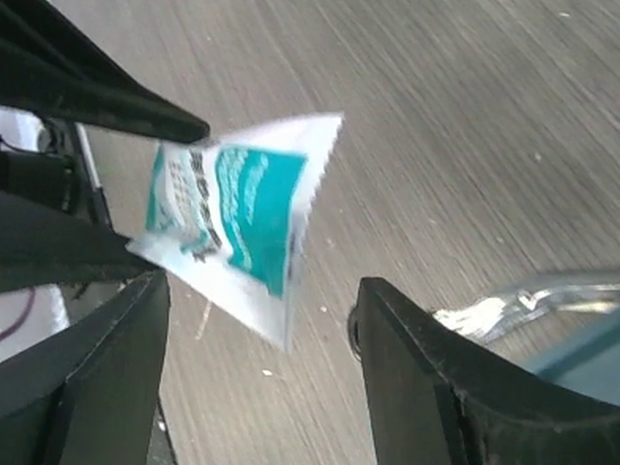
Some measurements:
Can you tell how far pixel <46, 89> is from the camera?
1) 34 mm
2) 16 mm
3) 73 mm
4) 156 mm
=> 4
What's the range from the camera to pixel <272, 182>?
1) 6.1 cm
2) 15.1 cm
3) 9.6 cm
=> 2
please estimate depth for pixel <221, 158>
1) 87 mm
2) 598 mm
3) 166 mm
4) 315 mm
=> 3
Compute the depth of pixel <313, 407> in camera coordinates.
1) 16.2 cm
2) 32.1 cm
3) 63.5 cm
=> 2
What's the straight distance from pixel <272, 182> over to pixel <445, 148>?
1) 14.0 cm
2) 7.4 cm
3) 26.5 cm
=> 1
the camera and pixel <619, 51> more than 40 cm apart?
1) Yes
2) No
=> 2
